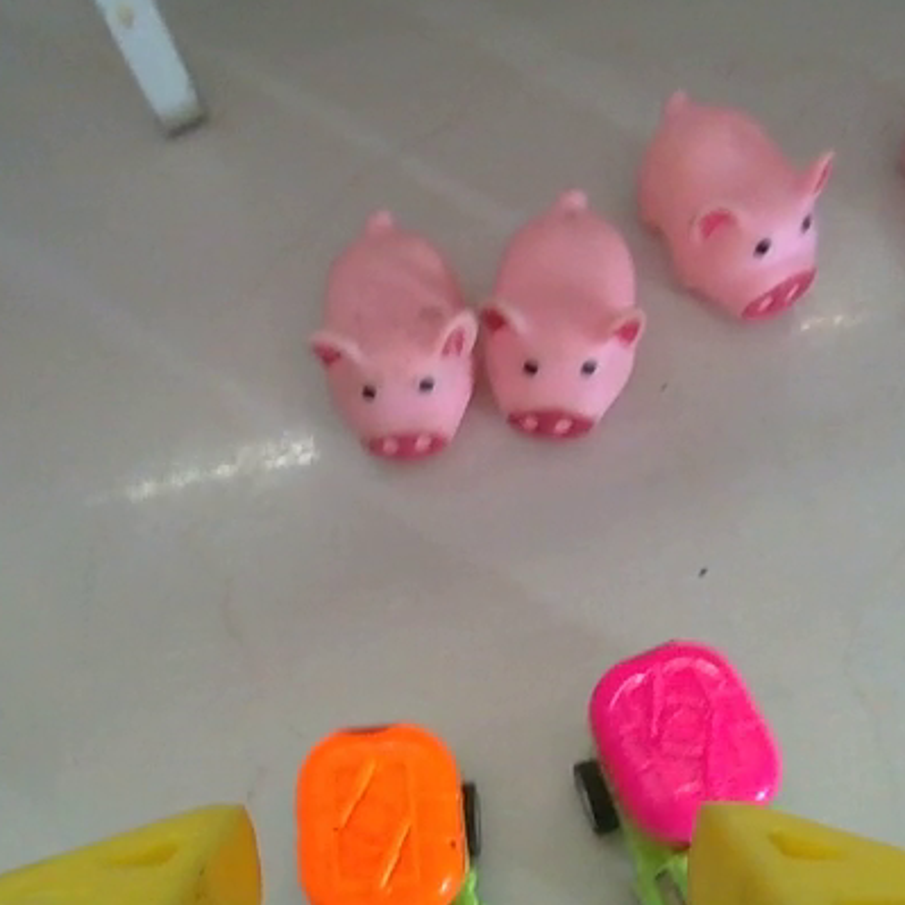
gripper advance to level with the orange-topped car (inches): 1.2
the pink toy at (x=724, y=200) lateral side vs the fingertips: right
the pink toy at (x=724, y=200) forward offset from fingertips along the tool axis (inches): 4.7
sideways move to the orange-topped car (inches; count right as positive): -0.5
